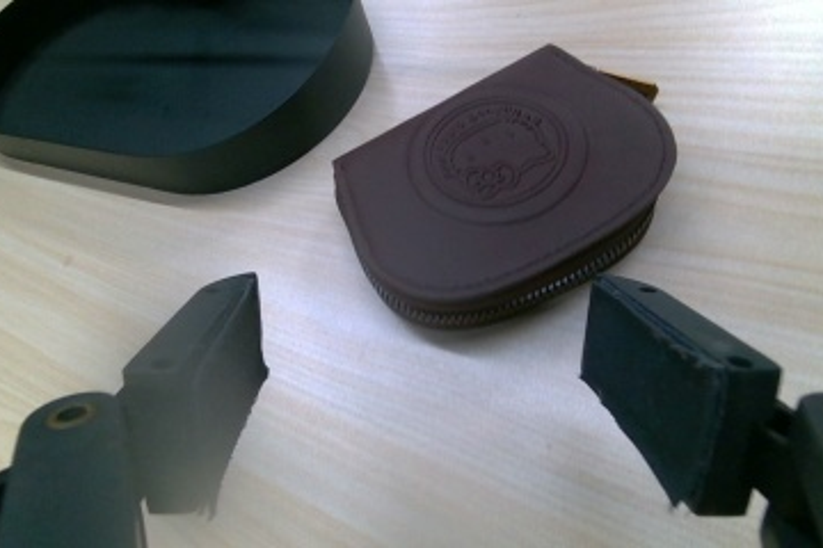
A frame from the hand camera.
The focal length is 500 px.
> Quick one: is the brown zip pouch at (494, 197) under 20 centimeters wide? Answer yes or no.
yes
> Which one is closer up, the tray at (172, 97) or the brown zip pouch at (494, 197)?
the brown zip pouch
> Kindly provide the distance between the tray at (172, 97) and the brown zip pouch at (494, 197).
21.5 centimeters
